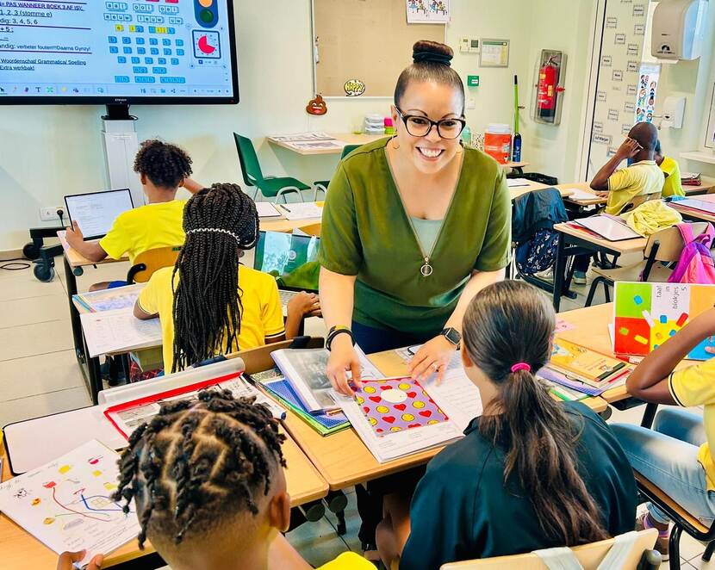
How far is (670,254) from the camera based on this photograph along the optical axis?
3.15 m

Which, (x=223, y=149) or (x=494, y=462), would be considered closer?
(x=494, y=462)

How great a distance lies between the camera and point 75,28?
4457mm

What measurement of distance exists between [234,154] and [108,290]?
3293 mm

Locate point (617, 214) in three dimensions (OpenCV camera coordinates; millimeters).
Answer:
(1698, -459, 3988)

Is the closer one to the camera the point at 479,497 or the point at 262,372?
the point at 479,497

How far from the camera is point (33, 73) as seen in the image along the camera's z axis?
4.43 m

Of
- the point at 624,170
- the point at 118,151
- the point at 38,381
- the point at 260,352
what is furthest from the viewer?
the point at 118,151

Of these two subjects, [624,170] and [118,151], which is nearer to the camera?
[624,170]

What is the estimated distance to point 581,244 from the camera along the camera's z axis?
355 centimetres

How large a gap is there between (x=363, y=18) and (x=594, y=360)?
4.76m

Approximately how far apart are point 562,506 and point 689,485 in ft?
2.53

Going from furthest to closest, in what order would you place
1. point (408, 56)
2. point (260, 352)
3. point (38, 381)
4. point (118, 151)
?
point (408, 56)
point (118, 151)
point (38, 381)
point (260, 352)

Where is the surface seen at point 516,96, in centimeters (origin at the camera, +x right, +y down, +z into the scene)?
(172, -204, 661)

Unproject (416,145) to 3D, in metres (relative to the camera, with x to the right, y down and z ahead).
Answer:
(0.15, -0.35, 1.52)

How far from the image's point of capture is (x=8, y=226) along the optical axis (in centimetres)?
489

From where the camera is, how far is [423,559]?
115 centimetres

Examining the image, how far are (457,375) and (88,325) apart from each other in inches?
51.7

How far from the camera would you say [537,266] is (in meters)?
4.04

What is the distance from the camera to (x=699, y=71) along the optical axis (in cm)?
485

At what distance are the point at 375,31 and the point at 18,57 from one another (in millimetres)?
3055

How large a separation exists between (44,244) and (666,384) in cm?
478

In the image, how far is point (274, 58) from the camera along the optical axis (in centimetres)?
549
